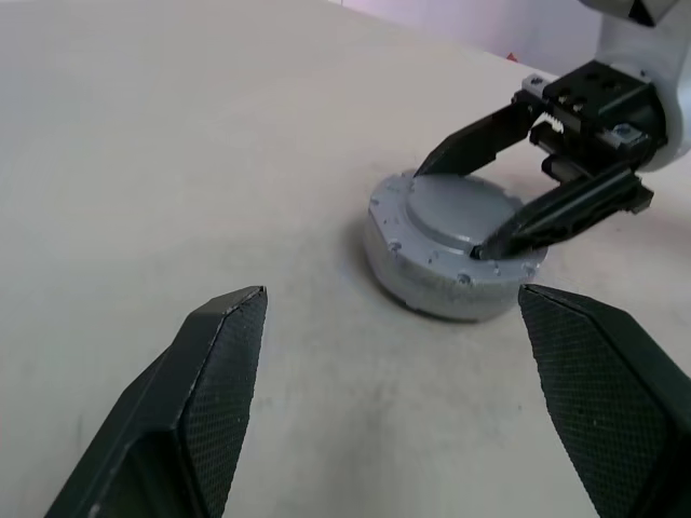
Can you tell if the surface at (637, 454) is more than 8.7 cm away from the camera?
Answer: no
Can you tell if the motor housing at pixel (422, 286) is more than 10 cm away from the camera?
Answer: yes
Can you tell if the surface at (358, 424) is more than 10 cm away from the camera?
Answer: yes
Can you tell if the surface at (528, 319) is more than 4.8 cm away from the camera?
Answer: yes
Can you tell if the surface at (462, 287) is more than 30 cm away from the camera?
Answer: no
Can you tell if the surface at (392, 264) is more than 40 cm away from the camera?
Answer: no
